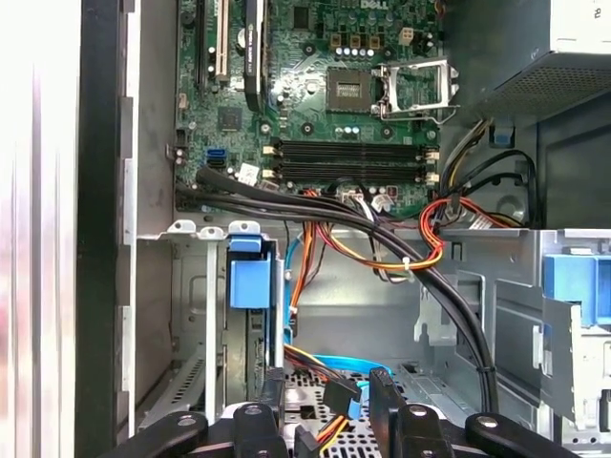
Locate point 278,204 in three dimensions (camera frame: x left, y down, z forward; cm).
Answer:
(2.1, -2.1, 28.5)

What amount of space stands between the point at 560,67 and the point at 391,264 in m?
0.169

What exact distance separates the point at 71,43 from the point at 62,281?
0.752ft

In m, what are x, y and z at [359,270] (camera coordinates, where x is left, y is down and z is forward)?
(-0.054, 0.038, 0.378)

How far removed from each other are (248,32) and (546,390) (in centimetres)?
30.6

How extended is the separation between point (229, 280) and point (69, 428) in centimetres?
28.9

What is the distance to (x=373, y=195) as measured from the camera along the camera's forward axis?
352 millimetres

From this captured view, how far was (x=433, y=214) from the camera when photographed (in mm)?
356

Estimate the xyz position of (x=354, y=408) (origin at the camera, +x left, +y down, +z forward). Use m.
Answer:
(-0.021, 0.077, 0.163)

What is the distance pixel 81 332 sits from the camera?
18.8 centimetres

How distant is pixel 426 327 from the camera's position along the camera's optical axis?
12.70 inches

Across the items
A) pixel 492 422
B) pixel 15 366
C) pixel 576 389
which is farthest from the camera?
pixel 15 366

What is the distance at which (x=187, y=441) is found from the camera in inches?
3.59

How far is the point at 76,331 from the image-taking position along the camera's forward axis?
0.188m

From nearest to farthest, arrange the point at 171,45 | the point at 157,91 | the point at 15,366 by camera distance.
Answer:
the point at 157,91
the point at 171,45
the point at 15,366

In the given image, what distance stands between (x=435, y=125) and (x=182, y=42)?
0.824 ft

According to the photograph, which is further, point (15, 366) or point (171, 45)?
point (15, 366)

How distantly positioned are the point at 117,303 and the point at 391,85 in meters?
0.296

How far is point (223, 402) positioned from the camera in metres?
0.215

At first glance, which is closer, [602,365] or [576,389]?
[576,389]

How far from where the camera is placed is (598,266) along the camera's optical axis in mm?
210

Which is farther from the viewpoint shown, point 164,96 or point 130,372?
point 164,96

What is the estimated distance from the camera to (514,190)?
37.8 cm
